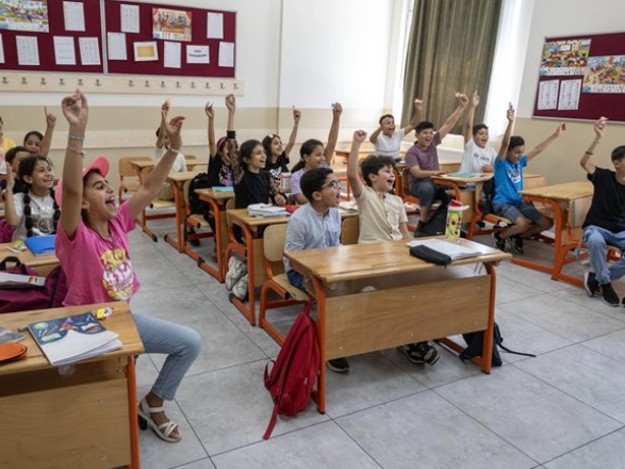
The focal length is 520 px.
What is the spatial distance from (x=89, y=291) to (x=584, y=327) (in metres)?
2.95

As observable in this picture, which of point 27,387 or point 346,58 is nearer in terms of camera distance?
point 27,387

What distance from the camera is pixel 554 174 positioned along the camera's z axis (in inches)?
208

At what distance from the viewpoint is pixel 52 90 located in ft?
17.3

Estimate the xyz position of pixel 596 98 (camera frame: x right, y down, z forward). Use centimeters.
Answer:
(256, -123, 486)

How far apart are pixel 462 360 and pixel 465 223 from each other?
7.95 ft

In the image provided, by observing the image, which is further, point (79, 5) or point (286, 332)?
point (79, 5)

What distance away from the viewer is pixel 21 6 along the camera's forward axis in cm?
496

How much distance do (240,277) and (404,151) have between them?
4.51 meters

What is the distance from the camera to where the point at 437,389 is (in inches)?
98.6

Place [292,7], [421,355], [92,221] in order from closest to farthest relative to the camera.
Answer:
[92,221], [421,355], [292,7]

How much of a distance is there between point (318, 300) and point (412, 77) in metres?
5.42

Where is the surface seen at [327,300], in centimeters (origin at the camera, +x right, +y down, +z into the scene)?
(6, 28, 219)

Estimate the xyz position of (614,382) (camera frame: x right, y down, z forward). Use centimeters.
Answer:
(150, 73, 268)

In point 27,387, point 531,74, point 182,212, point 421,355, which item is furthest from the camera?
point 531,74

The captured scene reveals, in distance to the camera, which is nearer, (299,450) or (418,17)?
(299,450)

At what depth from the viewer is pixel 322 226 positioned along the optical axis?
2789 millimetres

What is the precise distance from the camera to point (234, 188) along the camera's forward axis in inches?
146

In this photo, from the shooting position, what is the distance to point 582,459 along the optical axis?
6.78ft

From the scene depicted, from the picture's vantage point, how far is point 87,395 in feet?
4.92

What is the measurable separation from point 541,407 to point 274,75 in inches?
207

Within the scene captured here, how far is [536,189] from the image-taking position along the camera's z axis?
14.7ft

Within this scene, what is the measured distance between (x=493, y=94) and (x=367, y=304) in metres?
4.60
